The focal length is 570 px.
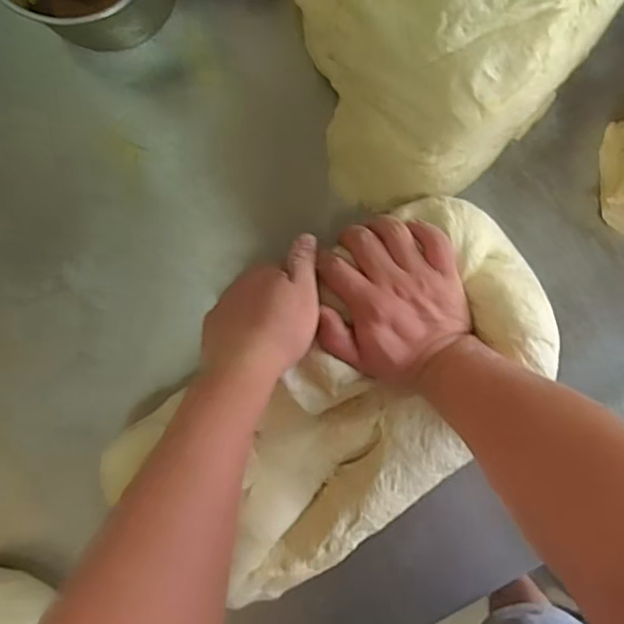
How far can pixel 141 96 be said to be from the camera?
1.829 ft

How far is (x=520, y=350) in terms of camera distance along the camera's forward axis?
18.13 inches

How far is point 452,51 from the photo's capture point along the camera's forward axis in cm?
43.6

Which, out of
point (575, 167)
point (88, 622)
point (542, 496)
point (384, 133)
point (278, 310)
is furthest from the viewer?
point (575, 167)

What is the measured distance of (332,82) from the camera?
1.673 ft

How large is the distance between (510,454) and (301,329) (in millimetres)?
172

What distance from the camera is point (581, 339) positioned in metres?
0.560

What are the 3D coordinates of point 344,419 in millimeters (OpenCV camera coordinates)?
(29, 93, 505)

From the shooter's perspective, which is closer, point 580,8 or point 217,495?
point 217,495

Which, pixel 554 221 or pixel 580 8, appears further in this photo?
pixel 554 221

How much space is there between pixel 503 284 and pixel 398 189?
0.131m

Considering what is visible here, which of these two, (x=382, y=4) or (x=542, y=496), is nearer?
(x=542, y=496)

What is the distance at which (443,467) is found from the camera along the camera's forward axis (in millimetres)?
498

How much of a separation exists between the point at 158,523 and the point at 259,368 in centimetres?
11.9

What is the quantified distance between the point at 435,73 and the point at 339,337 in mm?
224

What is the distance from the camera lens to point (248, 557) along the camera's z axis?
49.3cm

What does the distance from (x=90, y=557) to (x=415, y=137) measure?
375 mm

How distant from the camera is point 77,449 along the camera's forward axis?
0.590m

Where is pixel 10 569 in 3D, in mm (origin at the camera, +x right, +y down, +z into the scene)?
(-296, 252, 599)

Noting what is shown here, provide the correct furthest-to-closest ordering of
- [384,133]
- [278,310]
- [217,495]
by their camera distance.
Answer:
[384,133] > [278,310] > [217,495]

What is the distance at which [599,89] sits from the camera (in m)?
0.534

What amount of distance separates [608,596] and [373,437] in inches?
9.90

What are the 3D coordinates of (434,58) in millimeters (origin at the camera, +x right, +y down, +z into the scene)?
(97, -201, 436)
